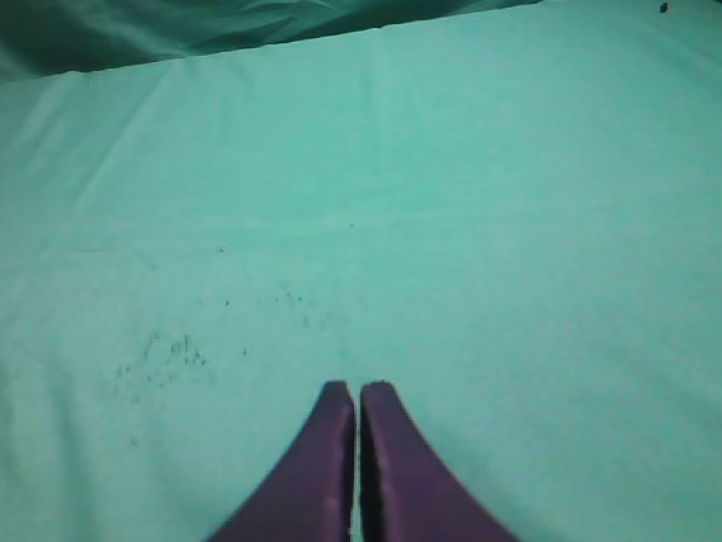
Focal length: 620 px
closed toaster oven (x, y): Closed toaster oven not visible.
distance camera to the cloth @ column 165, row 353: 33.7cm.
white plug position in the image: Not visible.
